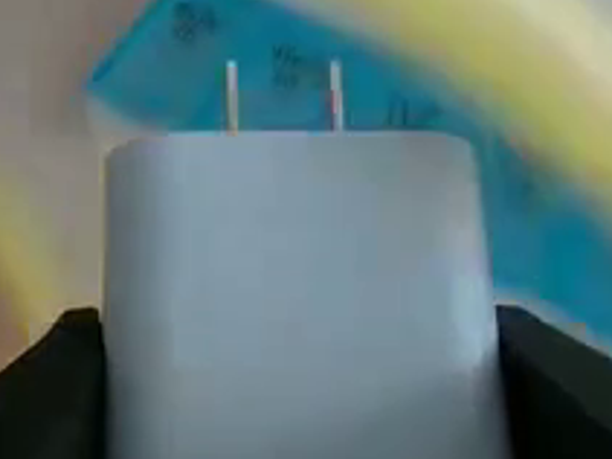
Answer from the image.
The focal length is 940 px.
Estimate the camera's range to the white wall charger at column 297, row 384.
roughly 0.084 m
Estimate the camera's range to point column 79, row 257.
roughly 0.224 m
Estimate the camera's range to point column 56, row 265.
roughly 0.223 m
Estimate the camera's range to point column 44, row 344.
roughly 0.093 m
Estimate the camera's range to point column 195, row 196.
roughly 0.091 m
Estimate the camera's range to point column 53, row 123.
roughly 0.246 m
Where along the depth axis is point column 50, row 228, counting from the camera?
roughly 0.229 m
